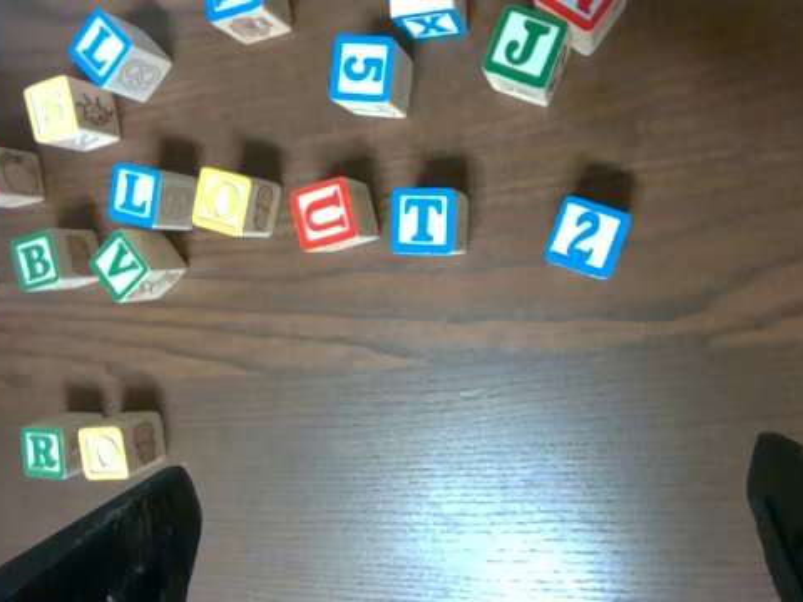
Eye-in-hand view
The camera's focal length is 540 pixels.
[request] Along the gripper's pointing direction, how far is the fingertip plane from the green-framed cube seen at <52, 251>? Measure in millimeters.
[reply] Estimated 210 millimeters.
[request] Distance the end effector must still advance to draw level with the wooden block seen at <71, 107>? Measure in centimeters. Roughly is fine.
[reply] 23 centimeters more.
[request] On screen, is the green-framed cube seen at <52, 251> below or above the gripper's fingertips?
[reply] The green-framed cube seen at <52, 251> appears above the gripper's fingertips in the picture.
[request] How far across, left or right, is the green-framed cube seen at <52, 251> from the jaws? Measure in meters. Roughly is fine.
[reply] Maybe 0.23 meters left.
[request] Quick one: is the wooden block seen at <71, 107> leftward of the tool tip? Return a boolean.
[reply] True
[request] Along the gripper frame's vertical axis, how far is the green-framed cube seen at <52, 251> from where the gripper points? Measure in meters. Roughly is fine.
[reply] It's 0.03 meters down.
